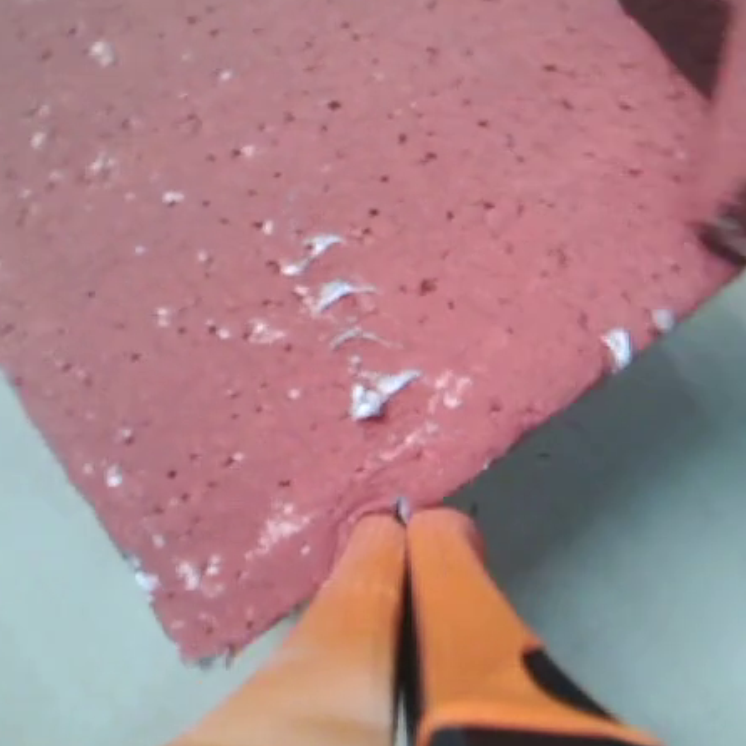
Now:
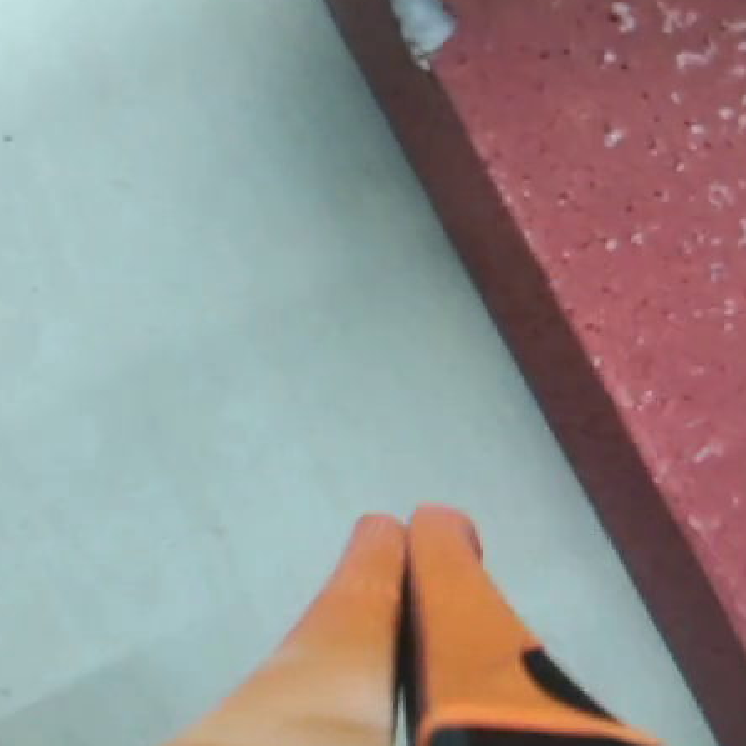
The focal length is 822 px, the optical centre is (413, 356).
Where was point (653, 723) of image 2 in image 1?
hidden
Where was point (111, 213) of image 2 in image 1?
out of view
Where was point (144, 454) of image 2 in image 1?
out of view
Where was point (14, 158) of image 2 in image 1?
out of view
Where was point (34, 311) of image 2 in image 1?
out of view
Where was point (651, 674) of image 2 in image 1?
hidden
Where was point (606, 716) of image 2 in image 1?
on the gripper
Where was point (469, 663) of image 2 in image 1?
on the gripper
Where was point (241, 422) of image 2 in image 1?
out of view
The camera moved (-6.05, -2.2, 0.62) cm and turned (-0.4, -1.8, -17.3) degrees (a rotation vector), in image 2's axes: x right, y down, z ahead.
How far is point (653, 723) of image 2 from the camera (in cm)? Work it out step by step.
Same point in image 1: hidden, so can't triangulate
Estimated depth ≈ 18.6 cm
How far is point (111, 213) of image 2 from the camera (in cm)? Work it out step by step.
Same point in image 1: out of view, so can't triangulate
Estimated depth ≈ 18.1 cm
